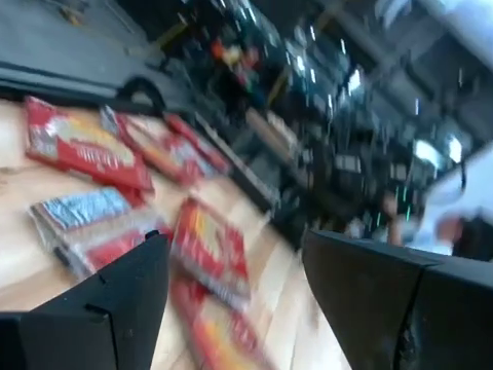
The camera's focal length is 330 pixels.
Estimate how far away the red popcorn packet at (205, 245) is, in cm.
42.2
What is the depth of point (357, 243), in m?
0.082
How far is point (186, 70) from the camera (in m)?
3.733
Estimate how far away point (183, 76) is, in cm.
375.0
